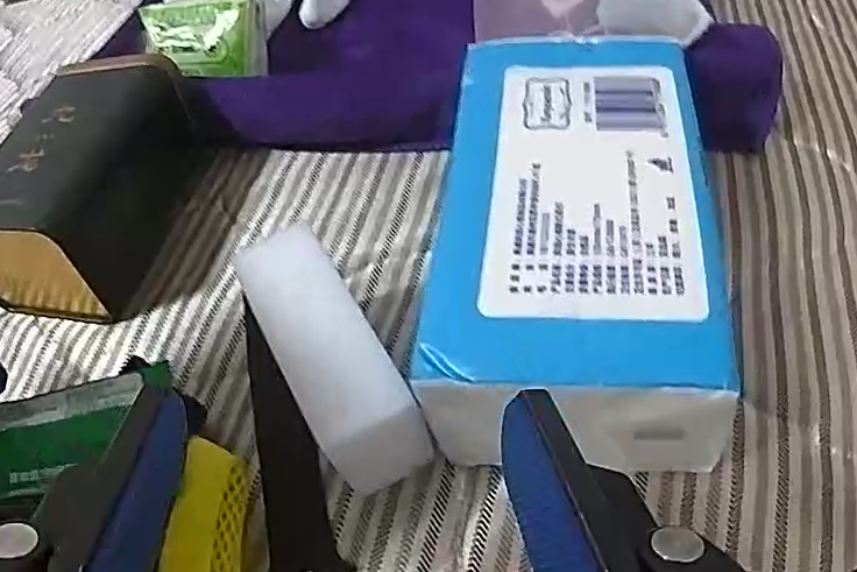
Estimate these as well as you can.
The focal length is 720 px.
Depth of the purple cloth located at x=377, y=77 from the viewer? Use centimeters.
32 centimeters
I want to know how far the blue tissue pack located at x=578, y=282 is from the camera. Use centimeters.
19 centimeters
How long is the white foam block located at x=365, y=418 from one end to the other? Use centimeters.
9 centimeters
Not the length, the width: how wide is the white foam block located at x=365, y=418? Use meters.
0.03 meters
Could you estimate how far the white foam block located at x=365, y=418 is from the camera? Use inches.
8 inches
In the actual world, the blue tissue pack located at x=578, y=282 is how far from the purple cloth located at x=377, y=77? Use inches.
6 inches
